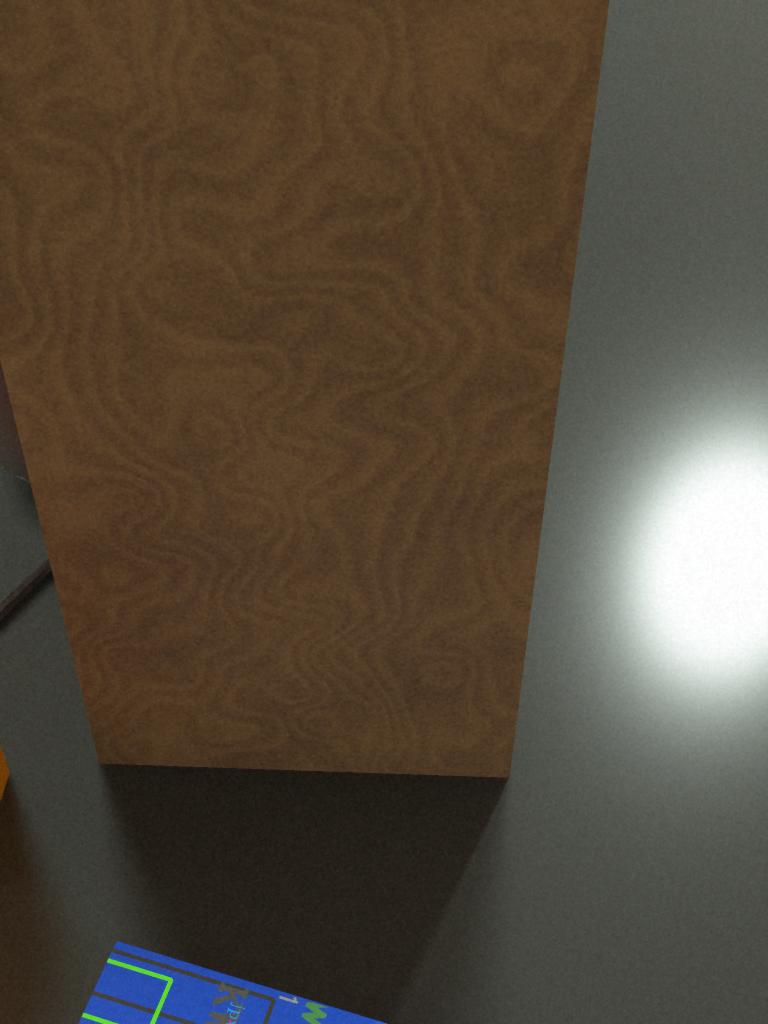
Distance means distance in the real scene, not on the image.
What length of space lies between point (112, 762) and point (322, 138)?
326 millimetres

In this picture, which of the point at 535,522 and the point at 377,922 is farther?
the point at 377,922

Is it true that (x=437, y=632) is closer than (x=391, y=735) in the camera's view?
Yes

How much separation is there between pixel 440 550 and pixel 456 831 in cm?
14.8

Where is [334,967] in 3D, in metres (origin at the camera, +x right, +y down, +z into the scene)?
(-0.019, 0.174, 0.574)

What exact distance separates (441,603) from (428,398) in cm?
10.3

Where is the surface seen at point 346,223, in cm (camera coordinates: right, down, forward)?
(-1.1, -8.1, 42.1)

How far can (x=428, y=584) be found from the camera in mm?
538

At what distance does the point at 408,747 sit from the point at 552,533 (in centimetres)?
15.4

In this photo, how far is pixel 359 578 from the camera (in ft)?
1.761

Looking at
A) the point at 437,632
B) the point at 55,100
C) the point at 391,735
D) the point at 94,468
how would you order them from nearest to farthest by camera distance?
1. the point at 55,100
2. the point at 94,468
3. the point at 437,632
4. the point at 391,735

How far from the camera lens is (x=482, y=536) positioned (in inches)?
20.37

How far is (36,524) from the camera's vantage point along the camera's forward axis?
2.340 ft

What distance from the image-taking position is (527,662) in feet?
2.202

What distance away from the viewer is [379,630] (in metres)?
0.559

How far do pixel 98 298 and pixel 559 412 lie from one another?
0.378m

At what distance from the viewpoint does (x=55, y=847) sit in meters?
0.607

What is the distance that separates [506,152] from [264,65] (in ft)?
0.224

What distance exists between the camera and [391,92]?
38.9cm

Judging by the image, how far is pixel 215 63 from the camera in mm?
385

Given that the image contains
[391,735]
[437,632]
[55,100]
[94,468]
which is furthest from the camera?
[391,735]

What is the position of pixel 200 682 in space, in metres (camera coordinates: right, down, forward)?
(-0.072, 0.067, 0.588)

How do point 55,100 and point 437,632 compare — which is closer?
point 55,100
